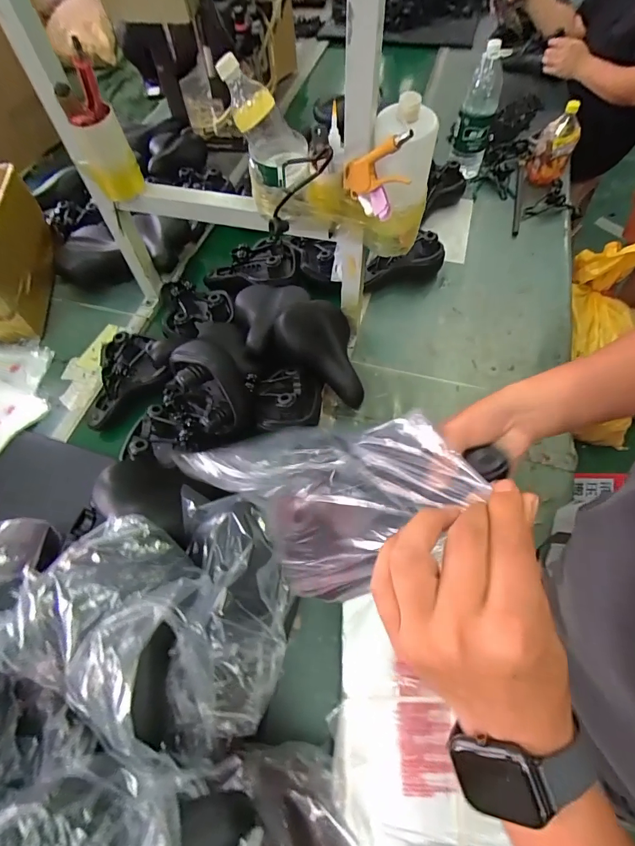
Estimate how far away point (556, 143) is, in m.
1.14
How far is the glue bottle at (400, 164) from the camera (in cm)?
67.2
